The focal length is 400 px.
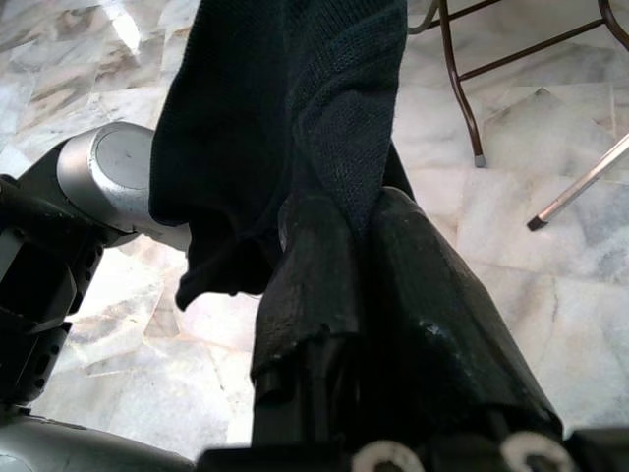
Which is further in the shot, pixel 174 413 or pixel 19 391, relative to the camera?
pixel 174 413

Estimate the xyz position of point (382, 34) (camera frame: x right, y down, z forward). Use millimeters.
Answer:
(13, -38, 76)

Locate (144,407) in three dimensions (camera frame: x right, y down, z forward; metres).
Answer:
(-0.389, 0.406, 0.903)

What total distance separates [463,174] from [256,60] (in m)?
0.971

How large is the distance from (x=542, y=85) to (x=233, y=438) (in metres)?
1.192

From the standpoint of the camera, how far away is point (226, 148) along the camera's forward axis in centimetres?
16.9

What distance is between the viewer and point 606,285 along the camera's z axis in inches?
31.21

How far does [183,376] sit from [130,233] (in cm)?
70.2

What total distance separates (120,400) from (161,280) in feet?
1.004

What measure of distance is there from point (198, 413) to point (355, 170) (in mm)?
927

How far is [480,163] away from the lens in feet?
3.286

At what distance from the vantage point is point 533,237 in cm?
87.6

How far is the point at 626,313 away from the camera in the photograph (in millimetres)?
761

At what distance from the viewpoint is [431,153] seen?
1069 millimetres

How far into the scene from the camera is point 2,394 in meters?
0.232

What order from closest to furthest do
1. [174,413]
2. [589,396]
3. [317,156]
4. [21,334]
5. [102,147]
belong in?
[317,156]
[21,334]
[102,147]
[589,396]
[174,413]

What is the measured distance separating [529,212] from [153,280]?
3.174 ft

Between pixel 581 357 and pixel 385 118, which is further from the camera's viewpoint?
pixel 581 357

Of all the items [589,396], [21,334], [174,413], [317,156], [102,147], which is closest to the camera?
[317,156]

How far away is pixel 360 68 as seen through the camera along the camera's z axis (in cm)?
7.7

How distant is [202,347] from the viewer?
0.941 meters

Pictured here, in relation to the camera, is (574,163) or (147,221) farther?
(574,163)

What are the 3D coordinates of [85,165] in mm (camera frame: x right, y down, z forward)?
(-164, -47, 283)
